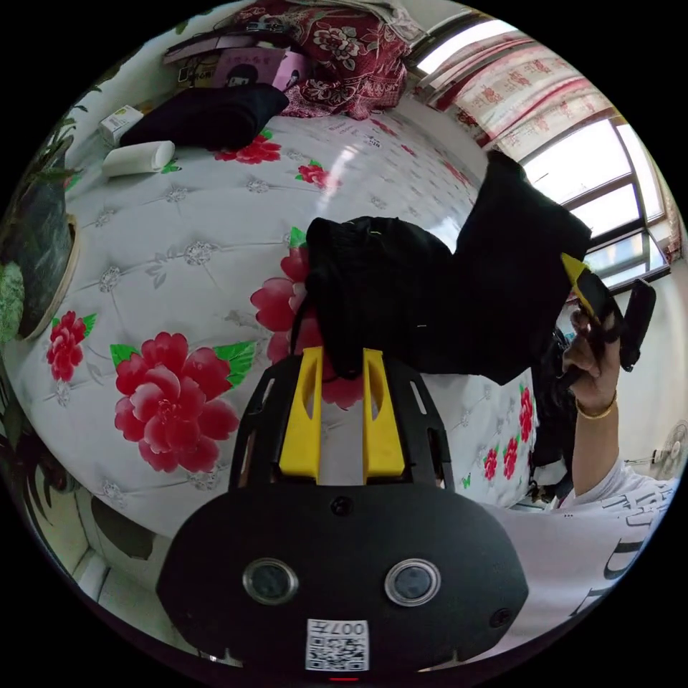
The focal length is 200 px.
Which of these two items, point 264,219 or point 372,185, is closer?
point 264,219

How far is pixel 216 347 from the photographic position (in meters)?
0.164

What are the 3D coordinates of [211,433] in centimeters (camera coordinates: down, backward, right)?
(7.4, -14.5, -11.8)

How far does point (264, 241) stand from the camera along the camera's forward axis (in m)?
0.203

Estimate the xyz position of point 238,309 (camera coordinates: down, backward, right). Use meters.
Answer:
(-0.039, -0.179, -0.105)

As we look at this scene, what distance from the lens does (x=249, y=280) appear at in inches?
7.44

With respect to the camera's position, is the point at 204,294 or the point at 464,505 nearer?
the point at 464,505

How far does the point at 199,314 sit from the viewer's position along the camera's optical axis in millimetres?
160

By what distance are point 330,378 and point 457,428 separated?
9.85 inches

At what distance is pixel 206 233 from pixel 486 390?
1.817 feet

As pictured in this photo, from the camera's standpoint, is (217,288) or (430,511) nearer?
(430,511)

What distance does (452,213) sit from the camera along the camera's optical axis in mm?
519

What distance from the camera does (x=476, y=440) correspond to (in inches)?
12.83

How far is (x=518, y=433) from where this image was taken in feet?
1.475

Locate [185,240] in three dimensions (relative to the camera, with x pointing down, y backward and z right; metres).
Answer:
(-0.119, -0.159, -0.175)

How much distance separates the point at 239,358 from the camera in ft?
0.567

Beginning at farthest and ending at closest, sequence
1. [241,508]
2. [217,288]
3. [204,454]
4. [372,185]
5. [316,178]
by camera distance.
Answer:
[372,185]
[316,178]
[217,288]
[204,454]
[241,508]

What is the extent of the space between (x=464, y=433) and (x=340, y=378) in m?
0.266

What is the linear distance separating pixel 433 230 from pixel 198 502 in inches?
24.11

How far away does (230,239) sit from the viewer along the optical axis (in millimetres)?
184

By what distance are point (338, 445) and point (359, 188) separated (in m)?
0.421

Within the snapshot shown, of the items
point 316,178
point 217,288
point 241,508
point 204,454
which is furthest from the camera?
point 316,178

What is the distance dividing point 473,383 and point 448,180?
924 mm
